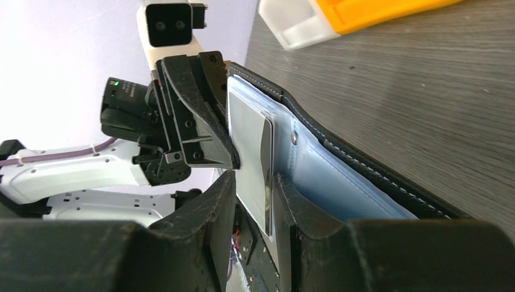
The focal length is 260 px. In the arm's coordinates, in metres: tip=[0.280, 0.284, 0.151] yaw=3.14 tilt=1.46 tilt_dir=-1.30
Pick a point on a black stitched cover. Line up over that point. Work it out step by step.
Black stitched cover: at (408, 194)
Where the gripper would land: (419, 195)
Error right in the picture ≈ 0.077 m (measured in the arm's xy plane; from this camera angle, the point appears left of the landing spot)
Error up in the picture ≈ -0.025 m
Picture right, in the arm's axes = (cos(yaw), sin(yaw)) = (cos(3.14), sin(3.14)) = (-1.000, 0.002)
Picture up, in the arm's axes = (-sin(yaw), cos(yaw)) = (-0.002, -1.000)
Move = error right × picture right + error up × picture up = 0.077 × (-1.000, 0.002) + (-0.025) × (-0.002, -1.000) = (-0.077, 0.025) m
Goal = tip + move = (0.280, 0.284) + (-0.077, 0.025) = (0.203, 0.309) m
Distance to move = √((-0.077)² + 0.025²) = 0.081 m
Lined up before moving (within 0.02 m)? 0.081 ≥ 0.02, so no
